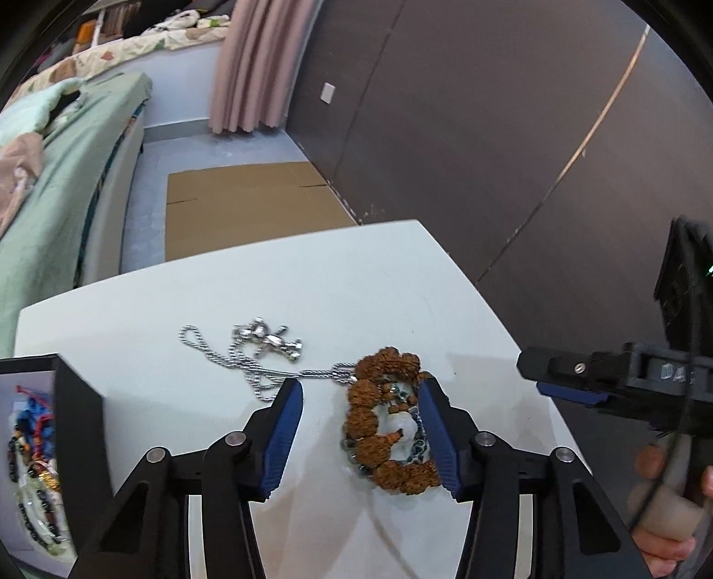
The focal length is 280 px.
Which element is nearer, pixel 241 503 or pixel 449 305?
pixel 241 503

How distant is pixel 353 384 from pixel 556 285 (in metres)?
0.531

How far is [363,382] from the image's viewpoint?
0.163 meters

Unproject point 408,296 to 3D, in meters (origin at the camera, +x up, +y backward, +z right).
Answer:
(-0.006, -0.247, 0.046)

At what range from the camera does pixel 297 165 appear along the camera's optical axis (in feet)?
4.006

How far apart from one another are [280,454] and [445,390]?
0.154 metres

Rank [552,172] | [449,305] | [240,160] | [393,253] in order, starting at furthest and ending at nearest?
1. [240,160]
2. [552,172]
3. [393,253]
4. [449,305]

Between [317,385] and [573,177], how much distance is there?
58.2 centimetres

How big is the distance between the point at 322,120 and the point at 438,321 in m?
1.202

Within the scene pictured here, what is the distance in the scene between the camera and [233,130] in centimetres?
120.8

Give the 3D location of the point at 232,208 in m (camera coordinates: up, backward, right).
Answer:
(0.292, -0.907, -0.437)

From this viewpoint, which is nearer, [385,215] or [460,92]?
[460,92]

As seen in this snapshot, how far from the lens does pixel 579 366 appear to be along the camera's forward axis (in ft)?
0.337

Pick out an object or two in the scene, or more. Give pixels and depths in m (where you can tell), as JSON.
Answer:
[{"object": "silver chain necklace", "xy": [260, 354]}, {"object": "brown bead bracelet", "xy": [380, 427]}, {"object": "white table", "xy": [356, 290], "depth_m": 0.234}, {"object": "black jewelry box", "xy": [39, 451]}, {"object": "dark wall panel", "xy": [494, 129], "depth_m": 0.520}]

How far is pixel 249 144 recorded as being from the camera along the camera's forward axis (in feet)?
4.123

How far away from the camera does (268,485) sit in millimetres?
61

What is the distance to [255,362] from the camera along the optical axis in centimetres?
17.0

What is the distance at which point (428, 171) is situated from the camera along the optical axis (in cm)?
71.7
